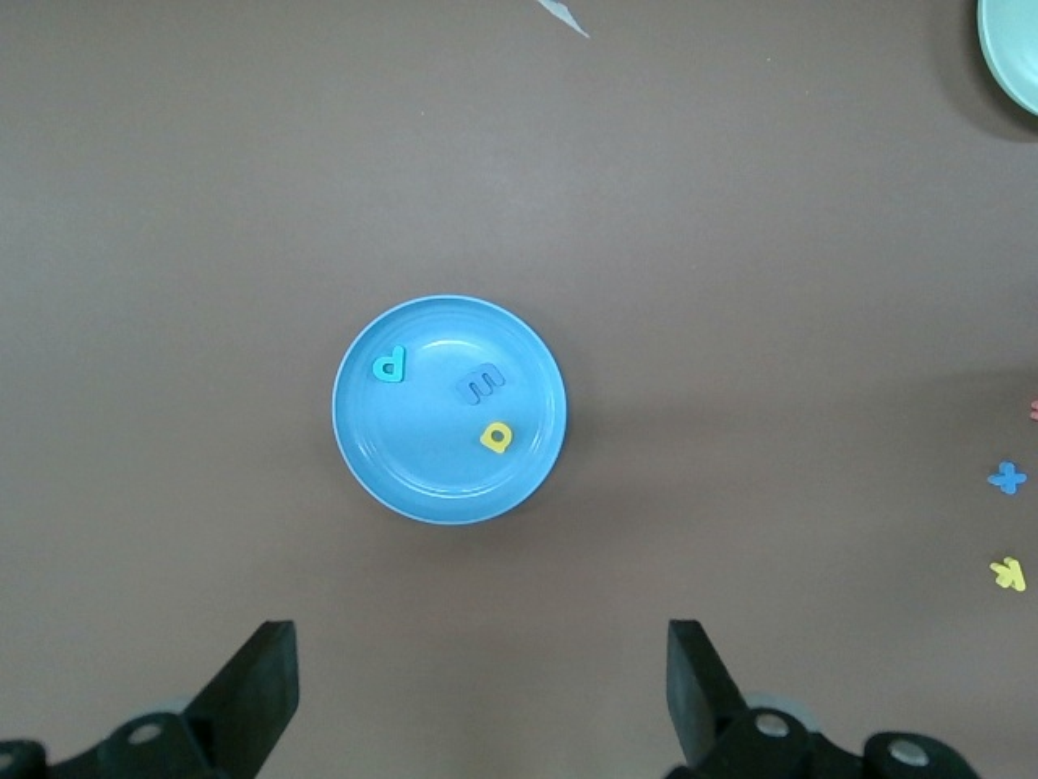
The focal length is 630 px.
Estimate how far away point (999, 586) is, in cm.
58.8
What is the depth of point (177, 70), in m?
0.507
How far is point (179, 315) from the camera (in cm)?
54.0
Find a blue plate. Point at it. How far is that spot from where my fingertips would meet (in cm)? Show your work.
Where the fingertips would meet: pixel (484, 634), depth ≈ 16.4 cm
Blue plate: pixel (375, 461), depth ≈ 55.0 cm
Ahead = object depth - fingertip depth = 55.0 - 16.4 = 38.6 cm
Right of the fingertips ≈ -12.0 cm
Down from the fingertips ≈ -0.5 cm
Distance = √(ahead² + right² + down²) = √(38.6² + (-12.0)² + (-0.5)²) = 40.4 cm
